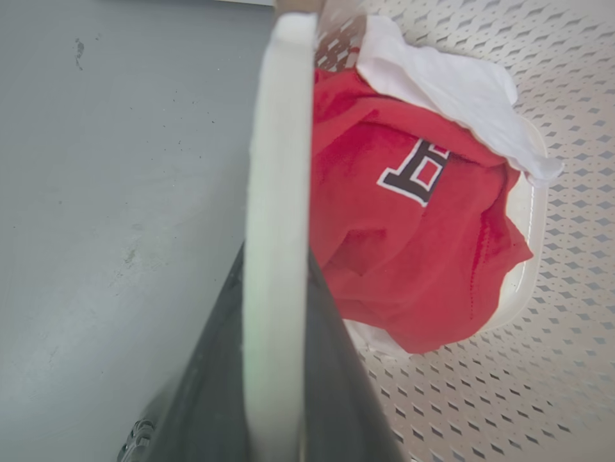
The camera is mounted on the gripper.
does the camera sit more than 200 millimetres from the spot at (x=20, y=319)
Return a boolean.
True
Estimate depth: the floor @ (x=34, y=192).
Roughly 384 millimetres.
